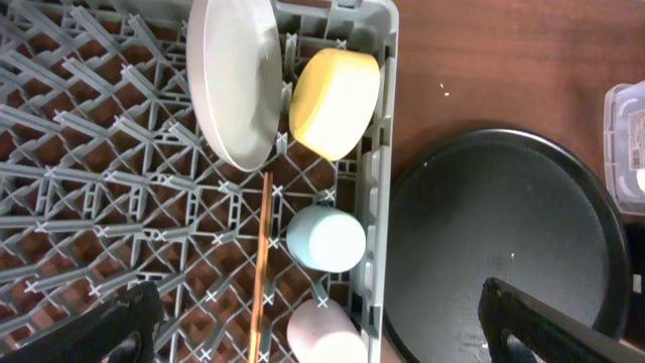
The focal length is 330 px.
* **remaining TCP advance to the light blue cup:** 18.9 cm
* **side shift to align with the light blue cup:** 0.3 cm to the right
